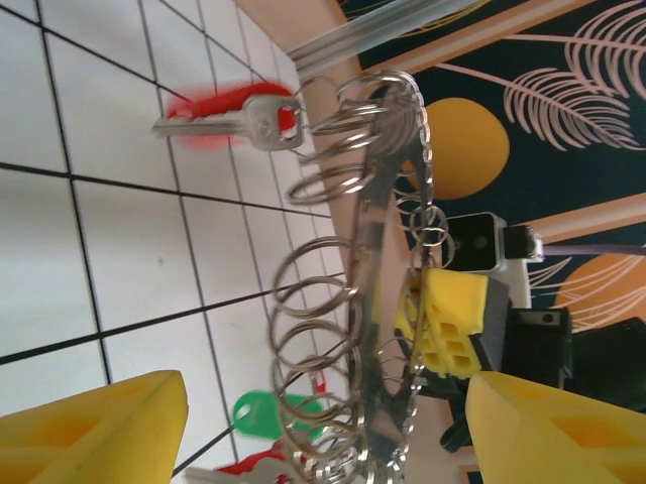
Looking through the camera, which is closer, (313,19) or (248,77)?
(248,77)

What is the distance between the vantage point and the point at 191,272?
1.079 feet

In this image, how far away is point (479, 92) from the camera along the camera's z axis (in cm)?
68.0

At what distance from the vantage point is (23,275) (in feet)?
0.677

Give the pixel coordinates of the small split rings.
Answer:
[314,304]

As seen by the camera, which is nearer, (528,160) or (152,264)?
(152,264)

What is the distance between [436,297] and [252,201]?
0.972 feet

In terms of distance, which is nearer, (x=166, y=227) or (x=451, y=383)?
(x=451, y=383)

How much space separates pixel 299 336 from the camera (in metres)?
0.478

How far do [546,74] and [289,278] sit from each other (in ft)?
1.766

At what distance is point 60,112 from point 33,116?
1.9cm

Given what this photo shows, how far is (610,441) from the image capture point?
6.7cm

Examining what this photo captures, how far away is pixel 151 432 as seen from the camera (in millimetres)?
78

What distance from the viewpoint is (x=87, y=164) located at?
0.851ft

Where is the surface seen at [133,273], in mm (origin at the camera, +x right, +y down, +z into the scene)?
(-129, 20, 273)

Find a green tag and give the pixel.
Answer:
(260, 413)

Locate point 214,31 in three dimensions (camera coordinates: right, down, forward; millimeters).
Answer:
(-127, -253, 471)

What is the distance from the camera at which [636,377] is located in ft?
0.828

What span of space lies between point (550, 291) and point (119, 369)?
63.3cm
